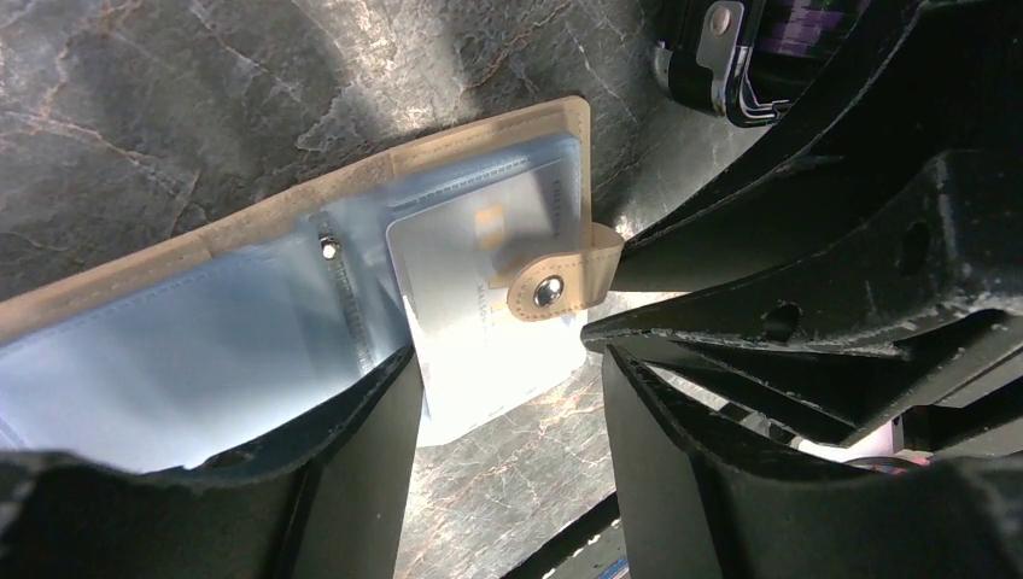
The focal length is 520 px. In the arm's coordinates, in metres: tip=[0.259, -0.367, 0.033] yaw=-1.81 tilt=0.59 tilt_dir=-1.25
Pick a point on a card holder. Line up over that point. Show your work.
Card holder: at (158, 350)
Spot straight below the gripper: (498, 339)
Error right in the picture: about -0.081 m
Error up in the picture: about 0.023 m, after correcting for the viewing angle (in raw pixels, the point is below the landing spot)
Picture right, in the arm's axes = (cos(yaw), sin(yaw)) = (cos(-1.81), sin(-1.81)) = (-0.237, -0.972)
Picture up, in the arm's axes = (-sin(yaw), cos(yaw)) = (0.972, -0.237)
Move = error right * picture right + error up * picture up = -0.081 * (-0.237, -0.972) + 0.023 * (0.972, -0.237) = (0.042, 0.073) m
Target = tip + move = (0.259, -0.367) + (0.042, 0.073) = (0.301, -0.294) m
Length of the move = sqrt(0.042^2 + 0.073^2) = 0.084 m
Lined up already (within 0.02 m)? 0.084 >= 0.02, so no
